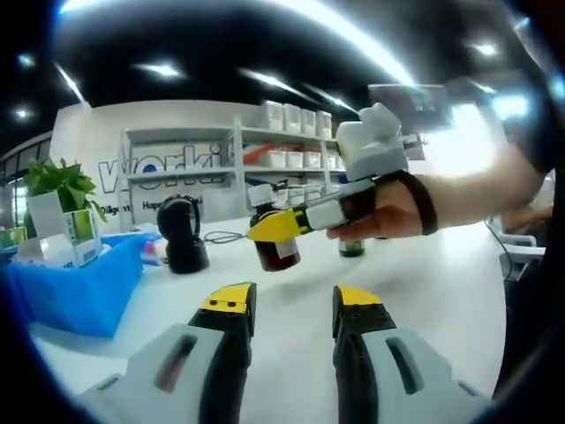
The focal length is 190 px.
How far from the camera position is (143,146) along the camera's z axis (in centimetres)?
192.1

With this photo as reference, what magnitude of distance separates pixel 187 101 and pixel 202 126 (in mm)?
892

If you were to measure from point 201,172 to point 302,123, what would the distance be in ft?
6.202

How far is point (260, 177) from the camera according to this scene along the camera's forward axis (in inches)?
114.29

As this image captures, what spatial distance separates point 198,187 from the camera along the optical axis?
2457 millimetres

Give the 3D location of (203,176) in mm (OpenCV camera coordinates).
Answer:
(-1223, -479, 2497)

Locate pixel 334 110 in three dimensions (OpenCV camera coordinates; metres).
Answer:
(1.072, -2.287, 3.848)

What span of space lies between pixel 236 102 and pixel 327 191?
2209 mm

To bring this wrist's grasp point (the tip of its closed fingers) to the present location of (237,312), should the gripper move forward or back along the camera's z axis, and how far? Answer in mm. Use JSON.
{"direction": "back", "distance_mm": 46}

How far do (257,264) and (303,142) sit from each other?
3.075 meters

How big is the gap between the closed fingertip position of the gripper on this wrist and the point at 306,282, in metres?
0.123

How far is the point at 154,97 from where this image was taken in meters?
1.930

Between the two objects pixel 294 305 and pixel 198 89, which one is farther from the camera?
pixel 198 89

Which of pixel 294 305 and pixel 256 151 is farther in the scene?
pixel 256 151

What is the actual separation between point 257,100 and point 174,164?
1.889 metres

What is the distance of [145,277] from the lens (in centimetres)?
24.1

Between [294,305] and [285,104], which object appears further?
[285,104]

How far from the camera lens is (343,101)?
12.074 ft

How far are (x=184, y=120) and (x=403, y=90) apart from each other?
2.789 m

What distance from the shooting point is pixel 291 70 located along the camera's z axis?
275.1 centimetres

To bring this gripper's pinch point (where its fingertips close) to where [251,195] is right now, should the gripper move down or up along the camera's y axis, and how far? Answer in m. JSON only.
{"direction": "up", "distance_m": 0.066}

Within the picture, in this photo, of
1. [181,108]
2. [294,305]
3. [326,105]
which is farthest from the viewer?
[326,105]

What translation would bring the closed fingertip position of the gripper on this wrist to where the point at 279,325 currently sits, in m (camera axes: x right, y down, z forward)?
(-0.005, 0.055, 0.023)

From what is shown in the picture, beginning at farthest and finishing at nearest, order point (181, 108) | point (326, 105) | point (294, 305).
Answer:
point (326, 105) → point (181, 108) → point (294, 305)

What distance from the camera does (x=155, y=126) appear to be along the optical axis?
65.10 inches

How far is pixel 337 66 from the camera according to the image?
2636mm

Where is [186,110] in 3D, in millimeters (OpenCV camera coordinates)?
(-1570, -1525, 2309)
